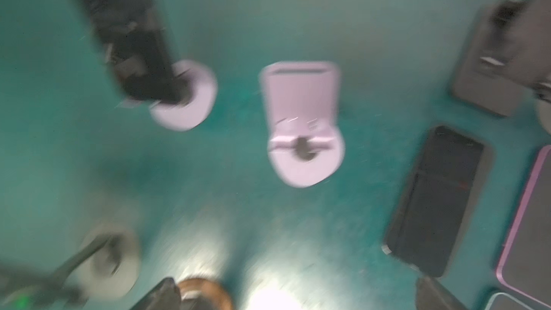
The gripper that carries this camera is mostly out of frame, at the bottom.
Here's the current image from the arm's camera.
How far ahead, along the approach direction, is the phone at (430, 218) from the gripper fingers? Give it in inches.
Looking down the gripper's axis, the fingertips are behind the phone at (430, 218) by 6.4 in.
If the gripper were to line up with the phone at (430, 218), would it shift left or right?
Horizontally, the phone at (430, 218) is offset from the gripper to the right.
